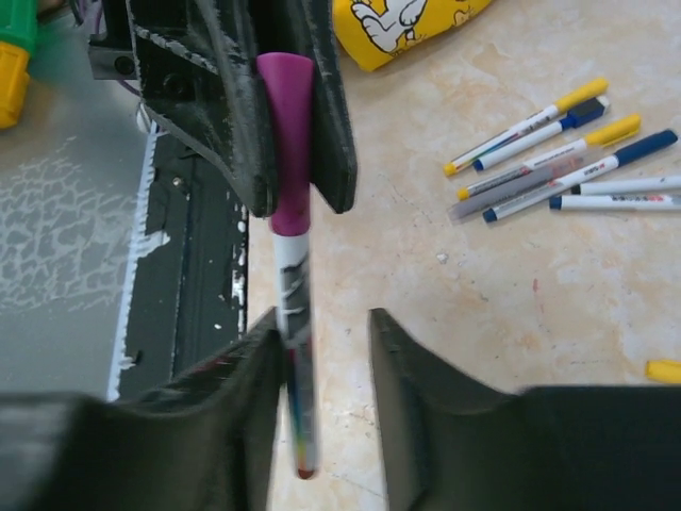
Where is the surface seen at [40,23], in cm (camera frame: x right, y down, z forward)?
(-50.2, -39.4, 69.3)

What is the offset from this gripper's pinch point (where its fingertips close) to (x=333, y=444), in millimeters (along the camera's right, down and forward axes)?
(-1, 107, 136)

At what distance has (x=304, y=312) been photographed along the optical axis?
11.6cm

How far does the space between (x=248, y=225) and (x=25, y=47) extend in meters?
0.53

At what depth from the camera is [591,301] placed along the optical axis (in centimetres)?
27.2

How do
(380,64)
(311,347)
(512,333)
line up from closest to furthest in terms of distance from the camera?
(311,347) → (512,333) → (380,64)

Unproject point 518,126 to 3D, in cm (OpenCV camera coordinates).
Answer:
(14.3, -10.6, 33.2)

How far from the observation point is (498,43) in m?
0.39

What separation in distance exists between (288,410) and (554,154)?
283 mm

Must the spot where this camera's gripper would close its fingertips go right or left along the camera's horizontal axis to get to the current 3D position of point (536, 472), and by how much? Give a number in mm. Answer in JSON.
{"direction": "right", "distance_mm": 20}

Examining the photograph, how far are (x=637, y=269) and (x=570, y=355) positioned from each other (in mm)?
73

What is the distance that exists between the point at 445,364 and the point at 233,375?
47 millimetres

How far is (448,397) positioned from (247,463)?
1.47 inches

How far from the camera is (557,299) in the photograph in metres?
0.28

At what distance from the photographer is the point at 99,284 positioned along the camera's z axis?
406mm

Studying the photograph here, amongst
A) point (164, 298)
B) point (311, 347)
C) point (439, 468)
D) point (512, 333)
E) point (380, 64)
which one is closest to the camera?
point (439, 468)

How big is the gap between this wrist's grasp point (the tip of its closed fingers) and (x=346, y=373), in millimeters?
167

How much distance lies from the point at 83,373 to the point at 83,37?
539 mm

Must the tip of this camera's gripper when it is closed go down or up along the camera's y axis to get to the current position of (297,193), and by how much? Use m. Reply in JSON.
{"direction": "up", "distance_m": 0.036}

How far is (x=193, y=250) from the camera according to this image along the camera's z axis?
0.39 meters

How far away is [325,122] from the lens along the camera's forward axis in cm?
9.3

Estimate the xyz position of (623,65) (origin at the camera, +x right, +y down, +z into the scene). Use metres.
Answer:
(0.230, -0.158, 0.336)

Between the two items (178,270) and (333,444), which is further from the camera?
(178,270)

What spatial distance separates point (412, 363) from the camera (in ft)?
0.31

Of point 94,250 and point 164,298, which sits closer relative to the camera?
point 164,298

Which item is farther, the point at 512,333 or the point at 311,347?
the point at 512,333

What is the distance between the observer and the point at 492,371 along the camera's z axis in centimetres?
27.4
